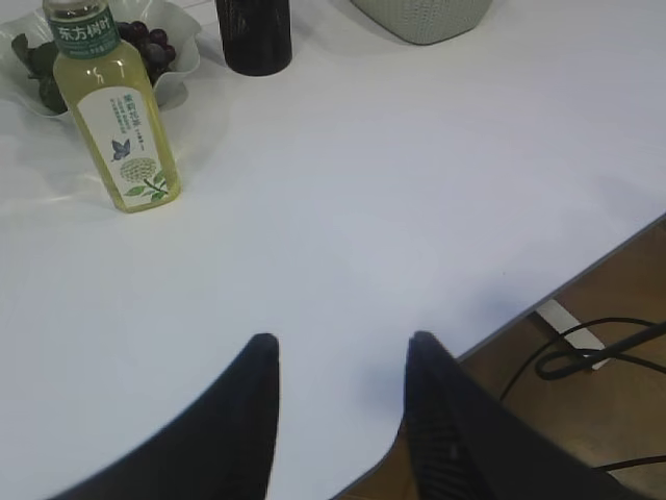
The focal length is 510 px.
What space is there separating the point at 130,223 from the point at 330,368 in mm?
220

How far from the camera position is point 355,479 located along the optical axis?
324mm

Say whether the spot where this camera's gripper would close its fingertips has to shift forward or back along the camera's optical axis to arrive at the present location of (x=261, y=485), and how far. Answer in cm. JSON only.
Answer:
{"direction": "back", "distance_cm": 2.0}

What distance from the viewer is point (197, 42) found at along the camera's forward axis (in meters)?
0.633

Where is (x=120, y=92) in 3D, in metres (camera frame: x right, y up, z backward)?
(-0.152, 0.101, -0.368)

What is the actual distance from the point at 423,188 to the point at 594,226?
0.153 m

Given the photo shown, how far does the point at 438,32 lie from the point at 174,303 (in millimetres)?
450

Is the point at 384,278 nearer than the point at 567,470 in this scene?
No

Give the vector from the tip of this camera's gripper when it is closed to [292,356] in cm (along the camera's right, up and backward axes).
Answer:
(-3.2, -5.8, -25.2)

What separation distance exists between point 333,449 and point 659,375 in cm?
116.1

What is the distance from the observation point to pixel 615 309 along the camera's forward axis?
50.84 inches

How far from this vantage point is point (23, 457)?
0.327m

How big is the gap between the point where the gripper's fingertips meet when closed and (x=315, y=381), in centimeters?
25.2

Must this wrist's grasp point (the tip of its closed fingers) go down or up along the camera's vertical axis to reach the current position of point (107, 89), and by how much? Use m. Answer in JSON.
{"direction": "up", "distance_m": 0.133}

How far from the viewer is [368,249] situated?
0.436 m

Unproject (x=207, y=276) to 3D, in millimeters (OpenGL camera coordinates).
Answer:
(-102, -35, -416)

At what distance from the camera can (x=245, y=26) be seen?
1.786 ft

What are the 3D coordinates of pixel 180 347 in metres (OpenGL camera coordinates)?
(-0.112, -0.084, -0.376)

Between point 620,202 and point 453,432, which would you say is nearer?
point 453,432

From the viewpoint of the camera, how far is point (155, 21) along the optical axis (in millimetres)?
586

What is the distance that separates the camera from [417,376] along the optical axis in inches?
4.09

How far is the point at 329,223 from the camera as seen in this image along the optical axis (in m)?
0.453

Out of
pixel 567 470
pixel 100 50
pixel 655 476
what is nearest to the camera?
pixel 567 470

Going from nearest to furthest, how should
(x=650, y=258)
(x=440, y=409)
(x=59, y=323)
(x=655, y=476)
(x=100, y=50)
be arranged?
(x=440, y=409)
(x=100, y=50)
(x=59, y=323)
(x=655, y=476)
(x=650, y=258)

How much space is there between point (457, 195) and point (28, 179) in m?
0.399

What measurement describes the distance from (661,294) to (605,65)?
0.941 meters

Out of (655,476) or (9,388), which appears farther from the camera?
(655,476)
